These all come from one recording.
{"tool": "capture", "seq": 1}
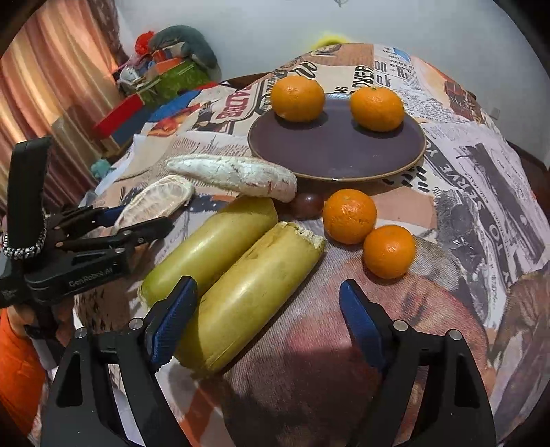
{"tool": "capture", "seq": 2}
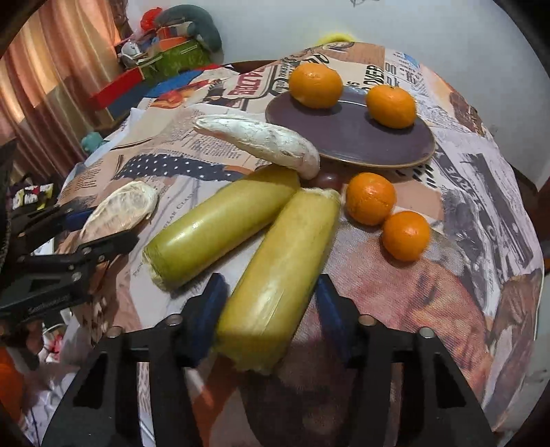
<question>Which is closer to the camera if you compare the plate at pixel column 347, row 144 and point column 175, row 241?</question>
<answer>Point column 175, row 241</answer>
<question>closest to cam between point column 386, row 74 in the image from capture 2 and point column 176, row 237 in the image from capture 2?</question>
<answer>Point column 176, row 237 in the image from capture 2</answer>
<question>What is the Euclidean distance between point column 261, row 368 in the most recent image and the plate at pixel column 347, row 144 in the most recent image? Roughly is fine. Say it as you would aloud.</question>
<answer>One hundred ninety-five millimetres</answer>
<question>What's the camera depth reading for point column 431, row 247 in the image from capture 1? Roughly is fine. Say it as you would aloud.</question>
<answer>One hundred seventeen millimetres</answer>
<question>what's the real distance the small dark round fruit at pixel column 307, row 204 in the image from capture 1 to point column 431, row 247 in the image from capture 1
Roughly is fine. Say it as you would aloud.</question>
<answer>Ninety-nine millimetres</answer>
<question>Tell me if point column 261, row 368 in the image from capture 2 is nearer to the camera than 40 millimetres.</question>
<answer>No</answer>
